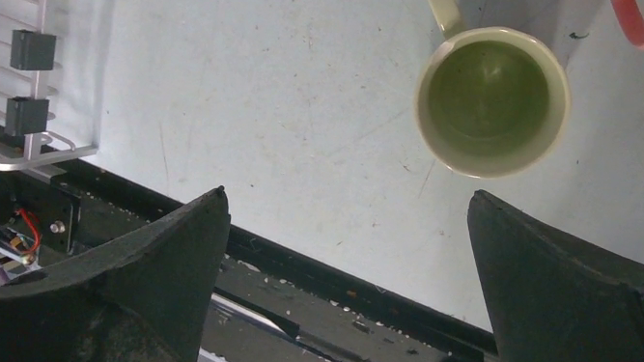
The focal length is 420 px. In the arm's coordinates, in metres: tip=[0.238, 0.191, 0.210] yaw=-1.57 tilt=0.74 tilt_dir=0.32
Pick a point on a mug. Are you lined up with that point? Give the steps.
Mug: at (491, 99)
Spot straight below the gripper: (417, 122)
Offset right in the picture ≈ 0.057 m
Offset up in the picture ≈ 0.020 m
Picture right, in the arm's axes = (cos(yaw), sin(yaw)) = (cos(-1.57), sin(-1.57)) = (0.001, -1.000)
Picture up, in the arm's axes = (-sin(yaw), cos(yaw)) = (1.000, 0.001)
Move = offset right · picture right + offset up · picture up = 0.057 · (0.001, -1.000) + 0.020 · (1.000, 0.001) = (0.020, -0.057) m
New position = tip + move = (0.238, 0.191) + (0.020, -0.057) = (0.258, 0.134) m
Length of the move = √(0.020² + (-0.057)²) = 0.060 m
Lined up (within 0.02 m)? 0.060 ≥ 0.02, so no
